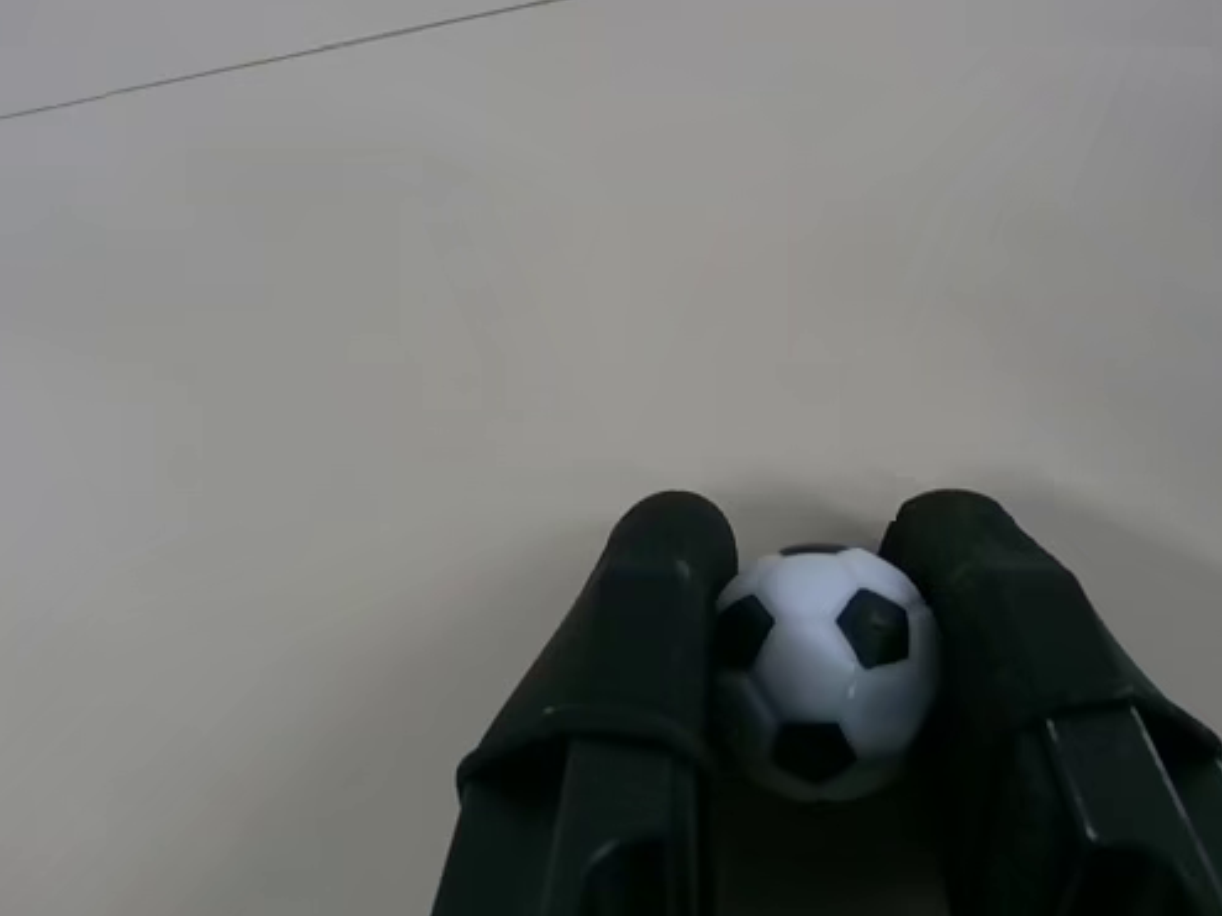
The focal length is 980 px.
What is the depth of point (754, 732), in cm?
7.4
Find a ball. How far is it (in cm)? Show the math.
Location: (825, 667)
Opposite edges: (828, 546), (828, 801)
Apparent size = 801 - 546 = 255 px
True size ≈ 2.0 cm
Distance from the camera = focal length × true size / apparent size = 980 × 2.0 / 255 = 7.7 cm
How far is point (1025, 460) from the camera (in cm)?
10.3
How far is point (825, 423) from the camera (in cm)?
10.9
